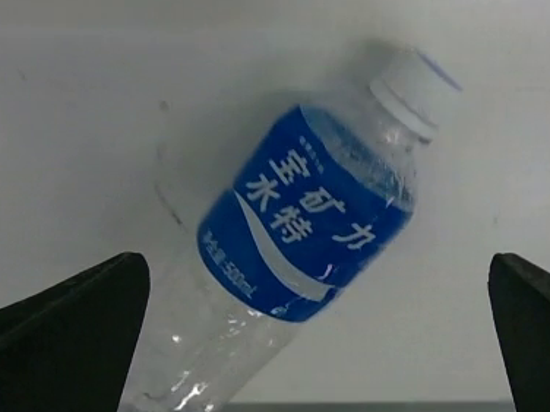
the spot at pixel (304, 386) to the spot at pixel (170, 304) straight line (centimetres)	9
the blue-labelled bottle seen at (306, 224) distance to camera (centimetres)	21
